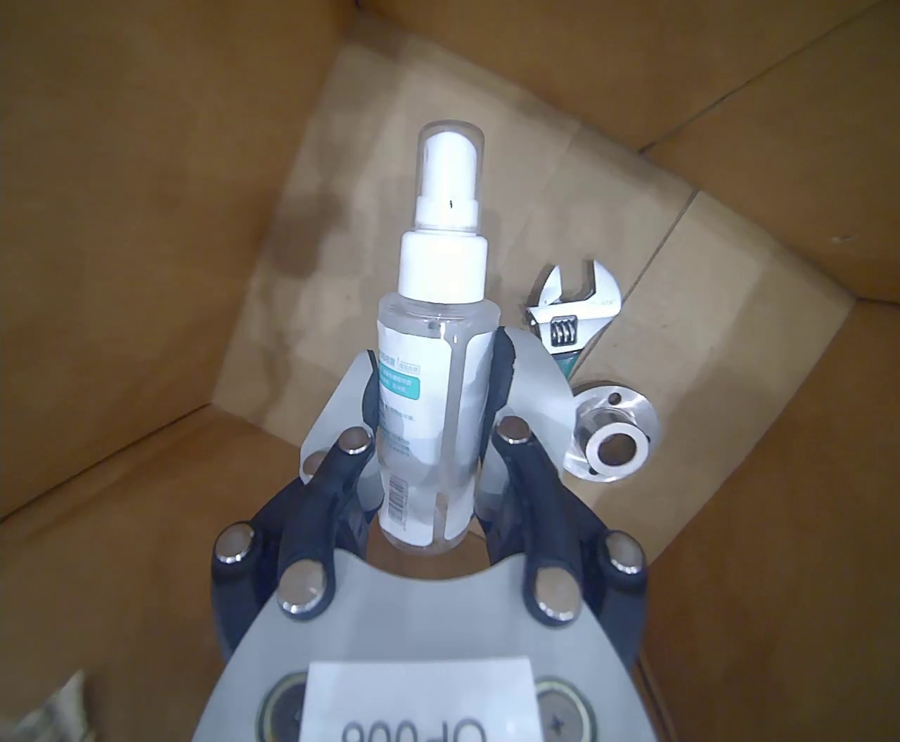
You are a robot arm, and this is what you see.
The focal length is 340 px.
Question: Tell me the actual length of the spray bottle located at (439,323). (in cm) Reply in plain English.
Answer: 14.3 cm, roughly.

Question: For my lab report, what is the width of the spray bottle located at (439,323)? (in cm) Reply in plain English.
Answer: Roughly 3.5 cm.

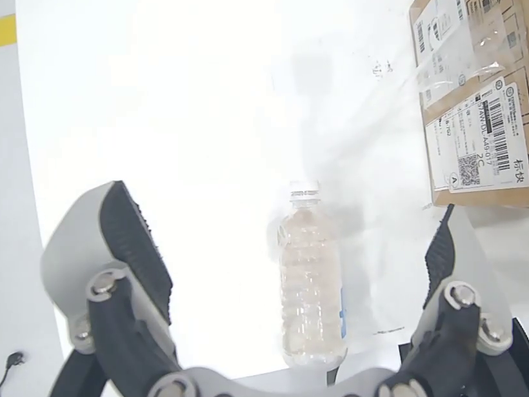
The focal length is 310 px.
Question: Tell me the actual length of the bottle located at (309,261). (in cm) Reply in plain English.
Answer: 17.3 cm, roughly.

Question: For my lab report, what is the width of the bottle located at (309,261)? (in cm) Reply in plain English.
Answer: Roughly 5.7 cm.

